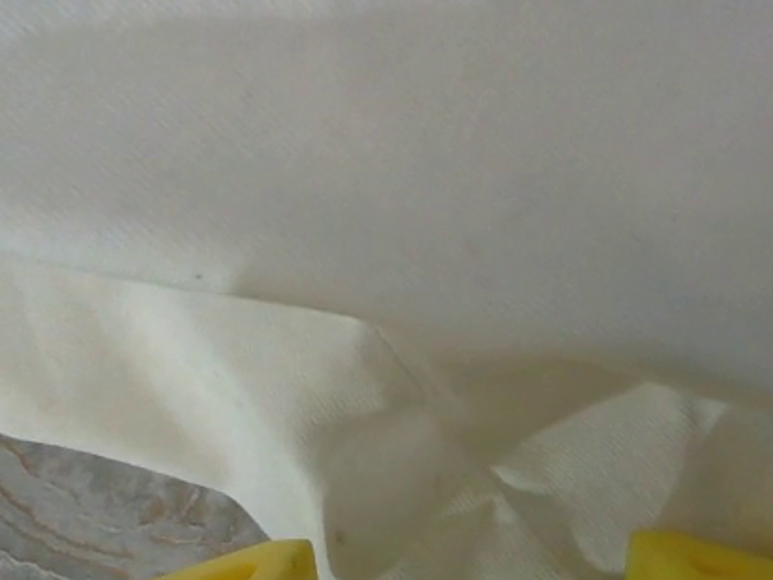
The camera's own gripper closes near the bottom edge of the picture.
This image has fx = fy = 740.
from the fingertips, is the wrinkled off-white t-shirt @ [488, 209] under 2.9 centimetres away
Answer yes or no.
No.
